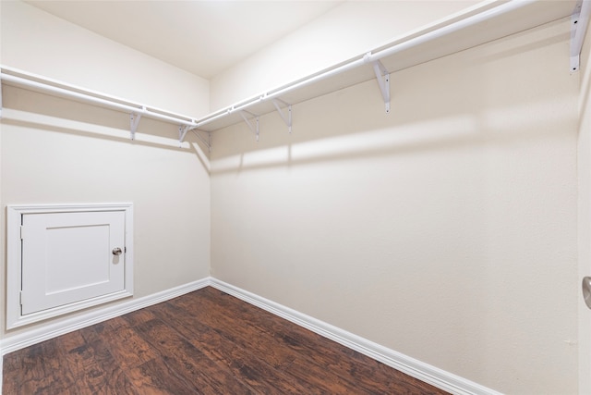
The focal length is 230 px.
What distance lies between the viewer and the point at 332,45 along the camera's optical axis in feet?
5.45

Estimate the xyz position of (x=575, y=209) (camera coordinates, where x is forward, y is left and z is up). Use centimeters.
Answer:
(96, -118, -5)

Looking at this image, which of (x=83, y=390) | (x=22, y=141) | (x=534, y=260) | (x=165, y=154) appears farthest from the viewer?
(x=165, y=154)

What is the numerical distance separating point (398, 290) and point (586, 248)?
2.66ft

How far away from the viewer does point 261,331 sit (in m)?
1.77

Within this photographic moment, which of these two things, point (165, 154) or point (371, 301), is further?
point (165, 154)

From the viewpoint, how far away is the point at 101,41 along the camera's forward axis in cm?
192

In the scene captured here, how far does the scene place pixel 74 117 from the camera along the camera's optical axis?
5.90ft

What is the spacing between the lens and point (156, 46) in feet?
6.82

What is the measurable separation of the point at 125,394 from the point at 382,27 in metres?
2.58

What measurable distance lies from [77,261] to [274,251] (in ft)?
5.14

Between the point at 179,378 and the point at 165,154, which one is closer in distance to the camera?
the point at 179,378

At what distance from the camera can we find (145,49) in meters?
2.12

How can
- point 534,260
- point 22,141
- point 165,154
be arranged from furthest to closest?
point 165,154 → point 22,141 → point 534,260

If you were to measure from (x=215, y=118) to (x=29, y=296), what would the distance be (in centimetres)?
189

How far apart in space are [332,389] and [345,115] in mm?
1678

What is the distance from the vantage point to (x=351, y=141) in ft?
5.25

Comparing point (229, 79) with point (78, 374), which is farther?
point (229, 79)

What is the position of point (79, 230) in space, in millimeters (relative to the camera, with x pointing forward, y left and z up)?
(1830, 1720, -265)

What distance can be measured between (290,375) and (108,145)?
2.25m

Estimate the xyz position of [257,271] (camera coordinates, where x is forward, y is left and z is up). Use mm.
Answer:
(2219, 371, -714)

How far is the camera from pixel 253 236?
225 cm

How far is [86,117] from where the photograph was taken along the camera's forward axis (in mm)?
1851
